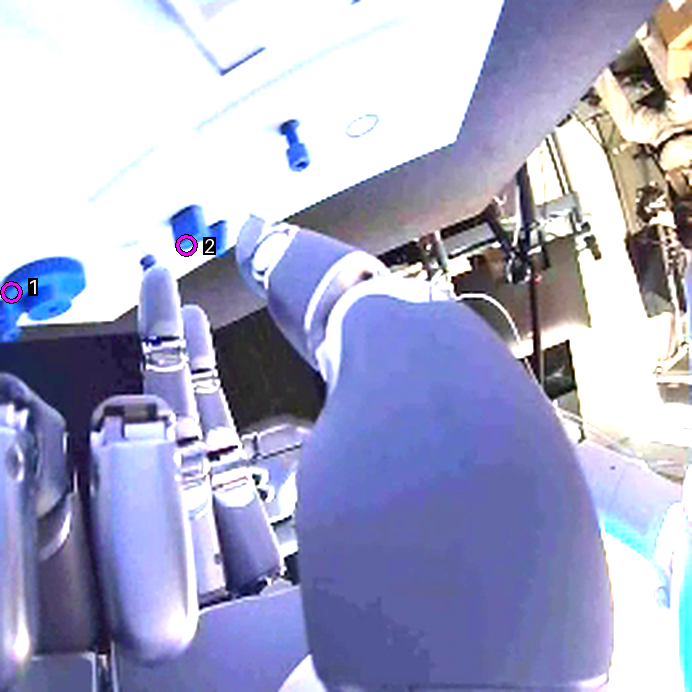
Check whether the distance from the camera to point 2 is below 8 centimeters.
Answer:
nope
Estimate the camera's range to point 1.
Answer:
Estimated at 16.0 centimeters.
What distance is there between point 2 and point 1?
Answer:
Approximately 12.0 centimeters.
